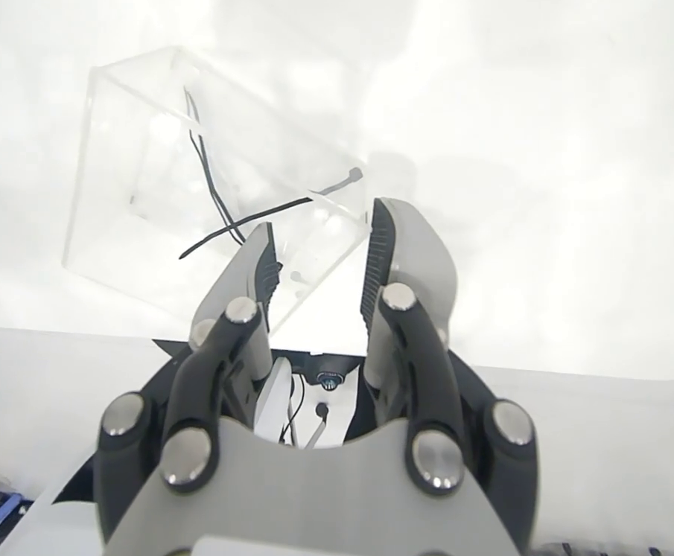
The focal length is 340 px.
Q1. Camera distance of the spot at pixel (196, 30) in centimetres? Number only.
A1. 10.1

Q2. checking depth order, the spot at pixel (217, 39) or the spot at pixel (107, 312) nearer the camera?
A2. spot at pixel (217, 39)

Q3. Say which is more distant from the camera: the spot at pixel (300, 62) or the spot at pixel (357, 496).
A3. spot at pixel (300, 62)

Q4. camera to the spot at pixel (600, 222) distance pls
Answer in centimetres. Number only.
A4. 14.8

Q5. What's the z-distance of the spot at pixel (318, 200) from the camera in centimetres? Number only.
A5. 15.0

